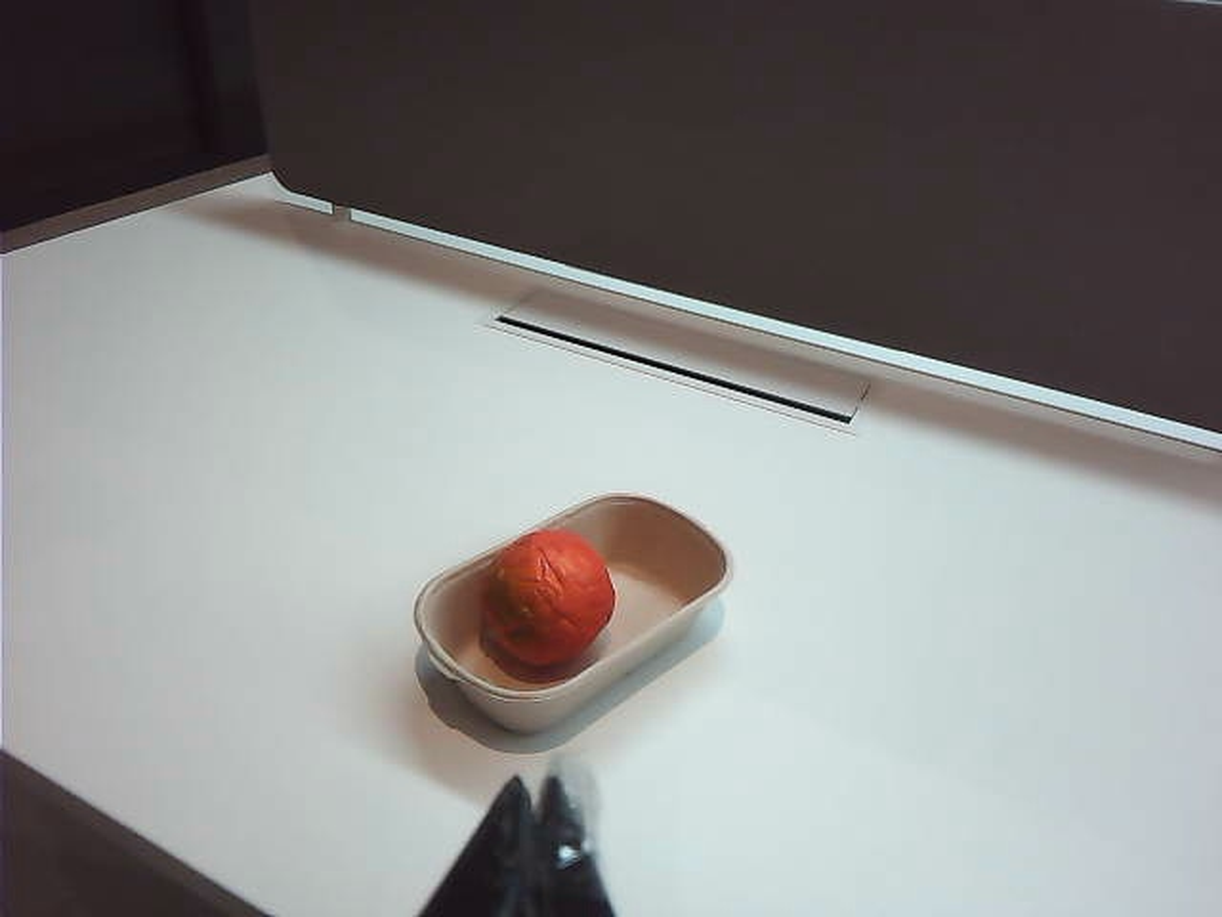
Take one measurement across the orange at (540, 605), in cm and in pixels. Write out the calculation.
Physical size ≈ 7.4 cm
Edges: (482, 605), (615, 605)
Apparent size = 615 − 482 = 133 px
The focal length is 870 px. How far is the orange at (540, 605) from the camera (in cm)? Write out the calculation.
Distance = focal length × physical size ÷ apparent size = 870 × 7.4 ÷ 133 = 48.4 cm
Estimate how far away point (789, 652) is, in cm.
53.1
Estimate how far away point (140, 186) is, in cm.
247.3
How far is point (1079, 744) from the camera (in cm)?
48.9
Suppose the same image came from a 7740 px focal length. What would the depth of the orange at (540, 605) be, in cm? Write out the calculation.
Distance = focal length × physical size ÷ apparent size = 7740 × 7.4 ÷ 133 = 430.6 cm
